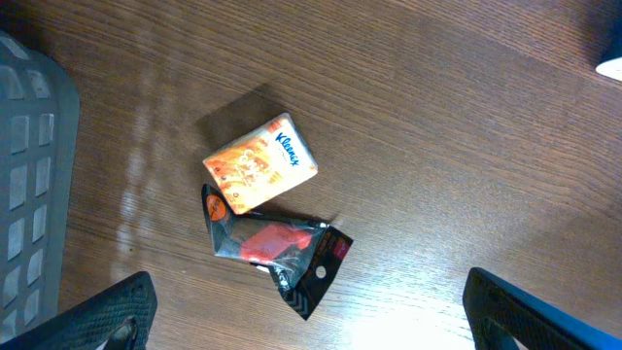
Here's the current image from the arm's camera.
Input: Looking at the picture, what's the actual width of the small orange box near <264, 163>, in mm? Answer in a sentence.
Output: The small orange box near <264, 163> has a width of 53 mm.
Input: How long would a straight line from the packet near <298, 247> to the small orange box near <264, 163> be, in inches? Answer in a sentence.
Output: The real-world distance between the packet near <298, 247> and the small orange box near <264, 163> is approximately 3.1 in.
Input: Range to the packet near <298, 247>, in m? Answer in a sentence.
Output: The estimated depth of the packet near <298, 247> from the camera is 0.270 m.
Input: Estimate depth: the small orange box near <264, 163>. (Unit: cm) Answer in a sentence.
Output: The small orange box near <264, 163> lies at roughly 24.1 cm from the camera.
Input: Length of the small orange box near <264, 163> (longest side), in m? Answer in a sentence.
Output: From one end to the other, the small orange box near <264, 163> is roughly 0.075 m.
